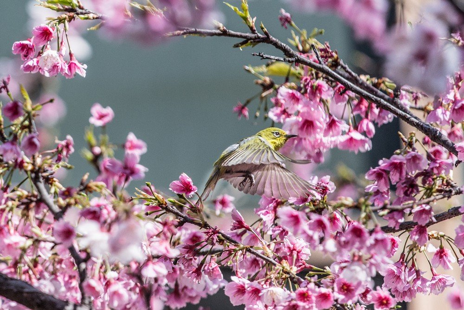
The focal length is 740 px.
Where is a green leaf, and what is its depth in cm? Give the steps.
Pixel: (278, 69)
Endpoints: (250, 67), (302, 72)
Size in the image = sqrt((302 - 250)^2 + (72 - 67)^2) = 52 px
Actual size ≈ 5.3 cm
Distance from the camera = focal length * actual size / size in the image = 740 * 5.3 / 52 = 75.4 cm
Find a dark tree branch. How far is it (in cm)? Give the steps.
Pixel: (336, 75)
Endpoints: (173, 31), (456, 152)
Size in the image = sqrt((456 - 173)^2 + (152 - 31)^2) = 308 px
Actual size ≈ 25.0 cm
Distance from the camera = focal length * actual size / size in the image = 740 * 25.0 / 308 = 60.1 cm
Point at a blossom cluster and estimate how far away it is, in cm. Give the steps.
Pixel: (46, 55)
Endpoints: (17, 41), (84, 73)
Size in the image = sqrt((84 - 17)^2 + (73 - 41)^2) = 74 px
Actual size ≈ 6.2 cm
Distance from the camera = focal length * actual size / size in the image = 740 * 6.2 / 74 = 62.0 cm
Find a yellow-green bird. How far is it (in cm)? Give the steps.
Pixel: (259, 168)
Endpoints: (215, 163), (314, 185)
Size in the image = sqrt((314 - 215)^2 + (185 - 163)^2) = 101 px
Actual size ≈ 9.6 cm
Distance from the camera = focal length * actual size / size in the image = 740 * 9.6 / 101 = 70.3 cm
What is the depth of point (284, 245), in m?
0.64
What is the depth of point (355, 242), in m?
0.51
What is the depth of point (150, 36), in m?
0.53
